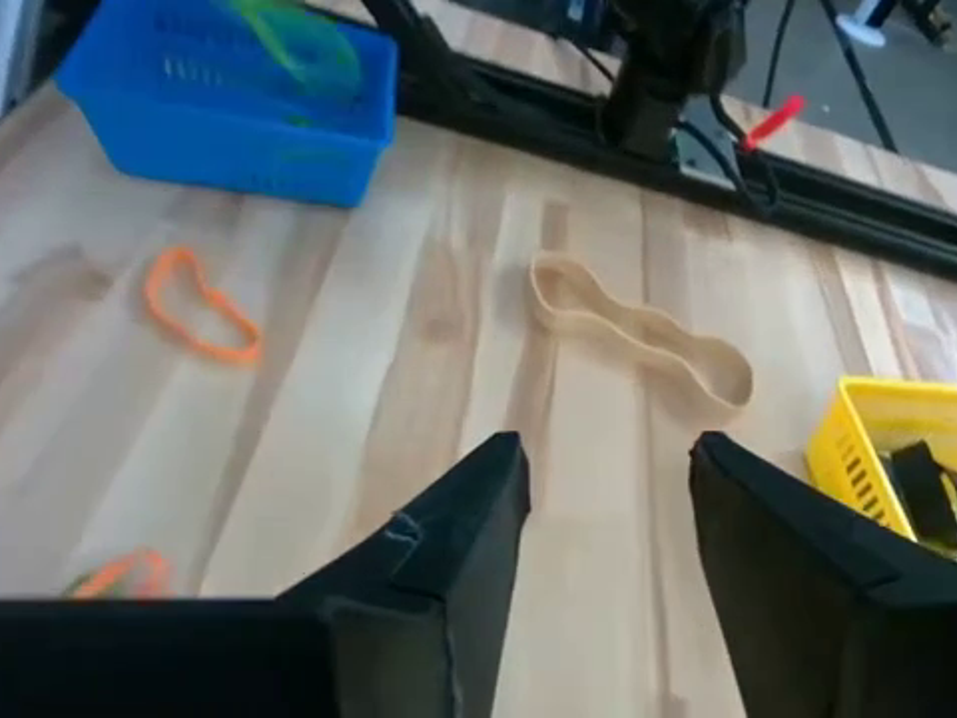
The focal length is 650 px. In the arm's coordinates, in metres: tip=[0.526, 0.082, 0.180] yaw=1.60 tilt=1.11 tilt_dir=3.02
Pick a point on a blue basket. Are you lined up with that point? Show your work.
Blue basket: pixel (242, 100)
Where the gripper would land, going straight down: (451, 715)
Offset right in the image ≈ -0.175 m
Offset up in the image ≈ 0.334 m
Image right, in the arm's axes = (cos(yaw), sin(yaw)) = (cos(1.60), sin(1.60)) = (-0.029, 1.000)
Image up, in the arm's axes = (-sin(yaw), cos(yaw)) = (-1.000, -0.029)
Move = offset right × image right + offset up × image up = -0.175 × (-0.029, 1.000) + 0.334 × (-1.000, -0.029) = (-0.329, -0.185) m
Goal = tip + move = (0.526, 0.082) + (-0.329, -0.185) = (0.197, -0.103) m
Distance to move = √((-0.329)² + (-0.185)²) = 0.377 m
Lined up (within 0.02 m)? 0.377 ≥ 0.02, so no
